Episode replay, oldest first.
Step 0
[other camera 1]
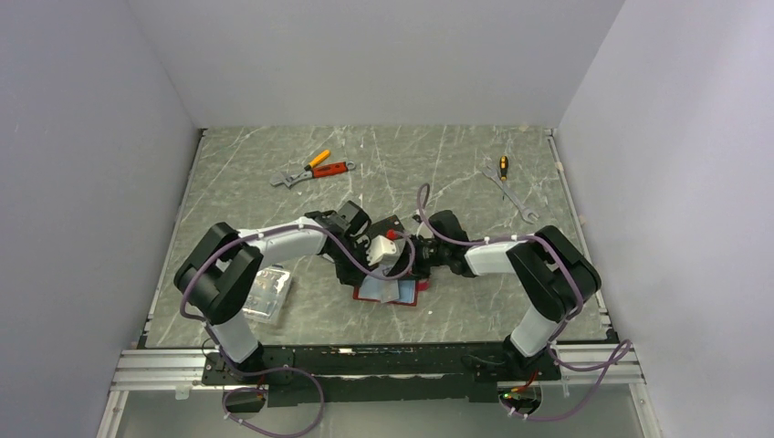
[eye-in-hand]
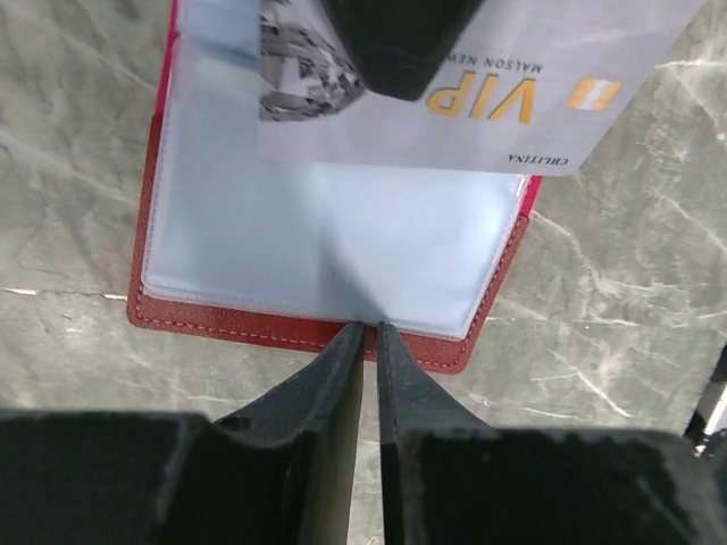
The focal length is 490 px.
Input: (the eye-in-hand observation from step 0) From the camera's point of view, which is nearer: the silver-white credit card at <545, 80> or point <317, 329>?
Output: The silver-white credit card at <545, 80> is nearer.
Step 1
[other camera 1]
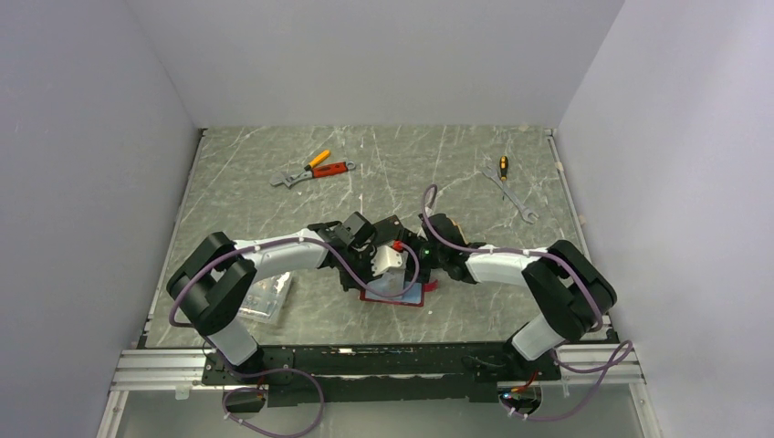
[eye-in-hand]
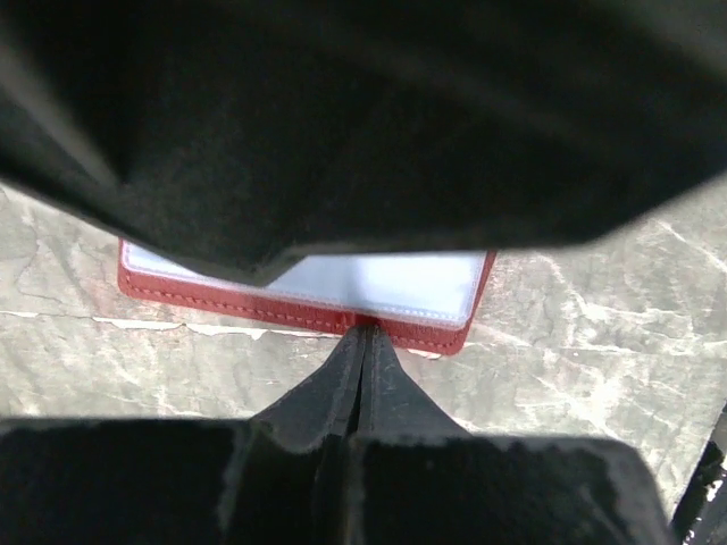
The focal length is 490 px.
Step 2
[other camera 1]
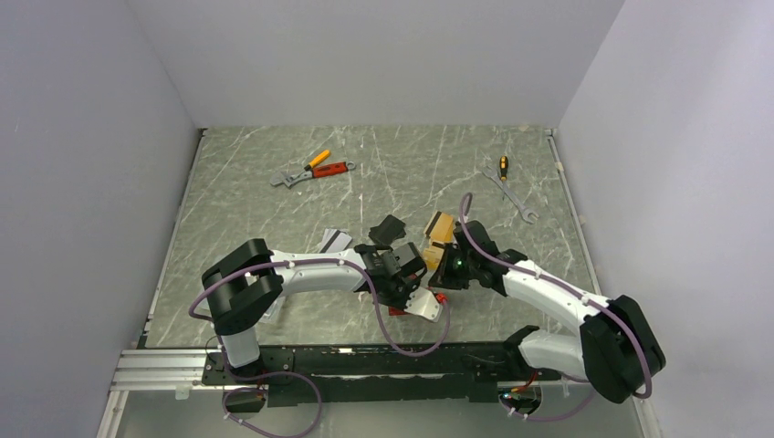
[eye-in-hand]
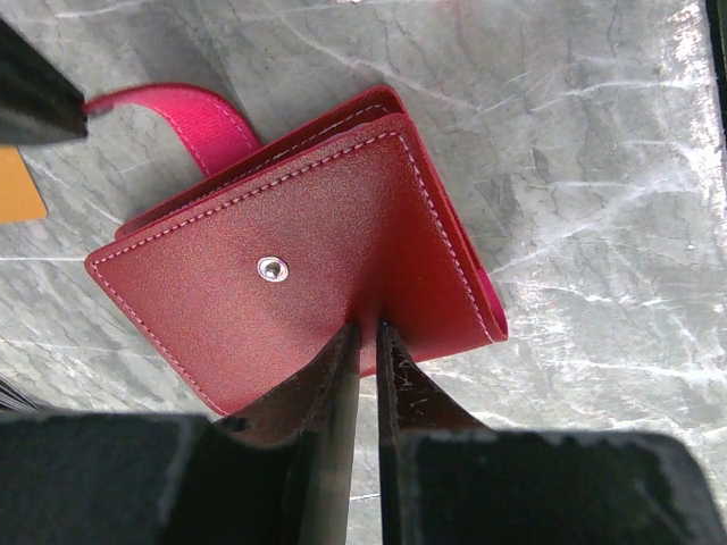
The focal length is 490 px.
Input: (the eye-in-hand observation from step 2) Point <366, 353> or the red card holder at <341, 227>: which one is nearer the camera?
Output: The red card holder at <341, 227> is closer to the camera.
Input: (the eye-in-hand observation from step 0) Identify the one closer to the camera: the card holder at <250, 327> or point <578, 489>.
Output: Point <578, 489>, it seems.
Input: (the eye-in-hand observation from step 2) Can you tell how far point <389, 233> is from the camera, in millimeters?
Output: The depth is 126 millimetres.
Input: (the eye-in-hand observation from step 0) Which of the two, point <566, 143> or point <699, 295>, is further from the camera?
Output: I'd go with point <699, 295>.
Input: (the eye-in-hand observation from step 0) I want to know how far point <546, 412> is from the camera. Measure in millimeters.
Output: 181 millimetres or so.
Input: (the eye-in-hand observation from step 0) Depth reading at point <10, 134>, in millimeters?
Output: It's roughly 121 millimetres from the lens.
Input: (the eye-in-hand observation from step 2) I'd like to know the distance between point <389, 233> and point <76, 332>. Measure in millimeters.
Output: Estimated: 141 millimetres.
